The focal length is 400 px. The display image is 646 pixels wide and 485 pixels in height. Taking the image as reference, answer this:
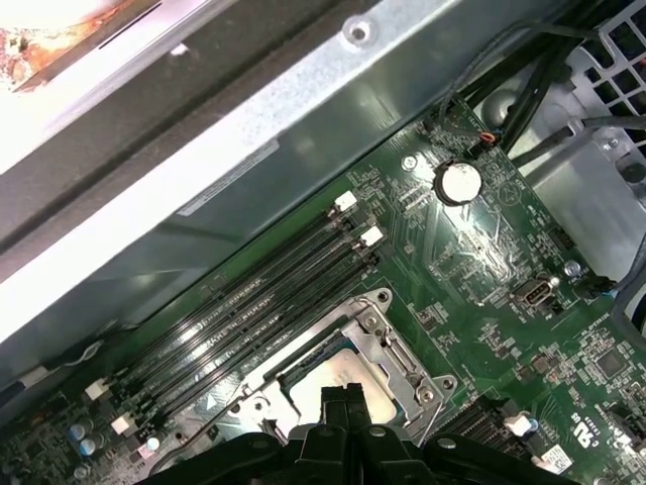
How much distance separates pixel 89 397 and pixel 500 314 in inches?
8.46

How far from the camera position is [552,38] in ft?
0.705

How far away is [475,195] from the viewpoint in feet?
0.663

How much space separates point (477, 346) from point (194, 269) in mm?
145

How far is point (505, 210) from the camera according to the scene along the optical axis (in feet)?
0.678

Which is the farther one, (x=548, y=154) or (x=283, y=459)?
(x=548, y=154)

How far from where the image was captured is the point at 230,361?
202mm

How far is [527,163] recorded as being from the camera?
22.2 centimetres

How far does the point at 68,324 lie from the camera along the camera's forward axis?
0.129 metres

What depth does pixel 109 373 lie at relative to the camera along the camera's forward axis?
0.657ft

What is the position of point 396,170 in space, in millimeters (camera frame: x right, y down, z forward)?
(39, -39, 206)

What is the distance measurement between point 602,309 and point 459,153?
0.362ft

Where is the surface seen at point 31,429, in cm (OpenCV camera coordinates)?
(-14.7, 9.3, 20.2)

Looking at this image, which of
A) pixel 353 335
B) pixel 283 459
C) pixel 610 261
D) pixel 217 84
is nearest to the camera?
pixel 217 84

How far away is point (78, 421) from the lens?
7.93 inches

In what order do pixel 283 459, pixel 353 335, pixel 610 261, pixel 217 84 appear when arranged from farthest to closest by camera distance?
pixel 610 261, pixel 353 335, pixel 283 459, pixel 217 84

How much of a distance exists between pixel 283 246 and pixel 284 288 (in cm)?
2.1

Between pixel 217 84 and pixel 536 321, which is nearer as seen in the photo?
pixel 217 84

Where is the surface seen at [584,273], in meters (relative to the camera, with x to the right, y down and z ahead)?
(0.137, 0.014, 0.206)

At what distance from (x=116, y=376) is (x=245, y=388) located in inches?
2.48

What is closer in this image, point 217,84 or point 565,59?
point 217,84

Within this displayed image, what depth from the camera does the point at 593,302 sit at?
0.677ft

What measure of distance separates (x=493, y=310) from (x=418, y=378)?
2.05 inches
